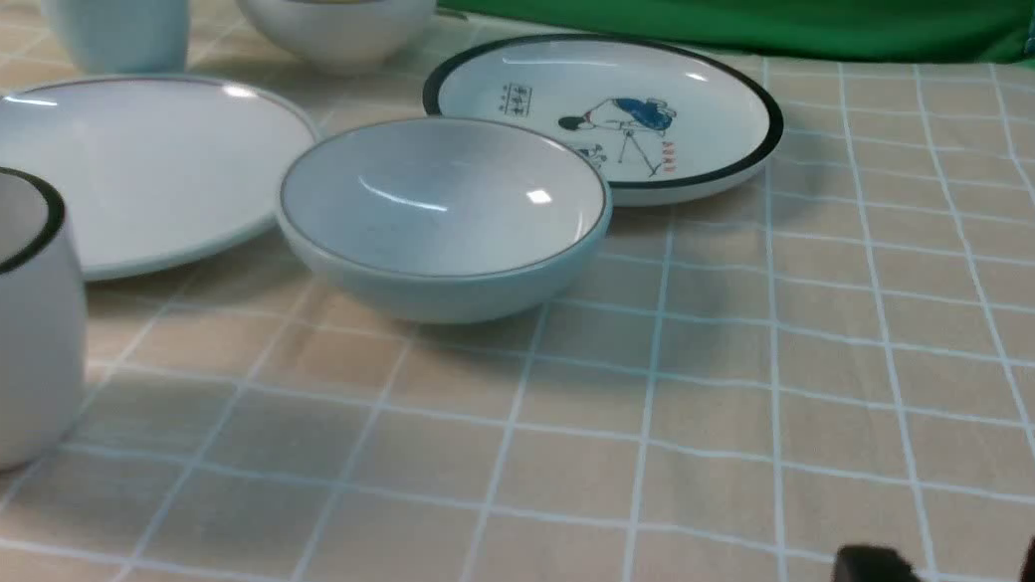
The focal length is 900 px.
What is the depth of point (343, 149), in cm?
37.8
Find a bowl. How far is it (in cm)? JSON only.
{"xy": [444, 194], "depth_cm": 40.9}
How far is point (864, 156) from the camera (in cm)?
50.6
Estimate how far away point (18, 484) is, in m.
0.283
